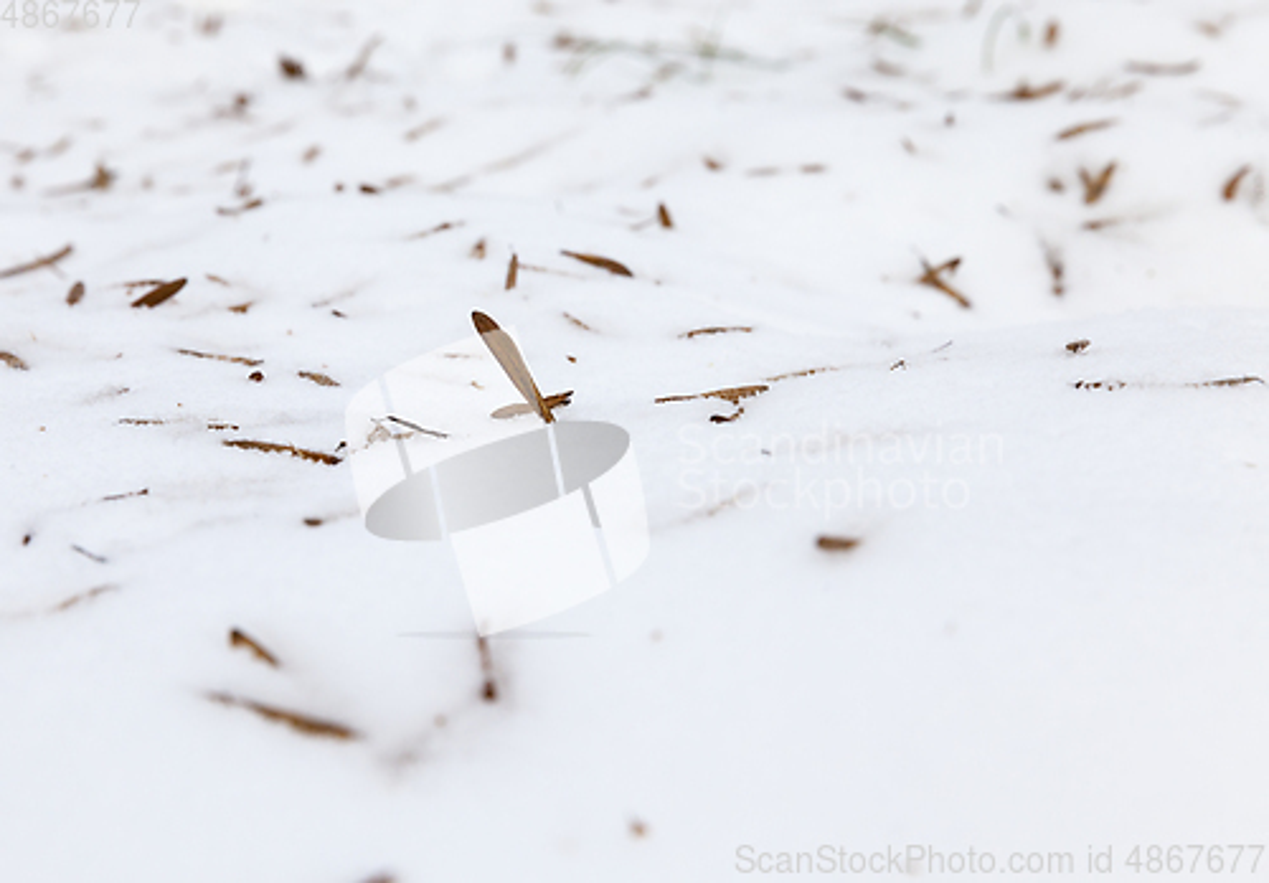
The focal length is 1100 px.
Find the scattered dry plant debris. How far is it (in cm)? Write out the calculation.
Pixel: (288, 719)
Edge pixels: (209, 693), (359, 737)
Apparent size = √((359 - 209)² + (737 - 693)²) = 156 px
Real size ≈ 3.2 cm
Distance from the camera = focal length · real size / apparent size = 1100 · 3.2 / 156 = 22.6 cm
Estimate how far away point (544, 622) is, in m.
0.245
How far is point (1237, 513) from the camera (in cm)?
24.8
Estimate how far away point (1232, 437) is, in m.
0.269
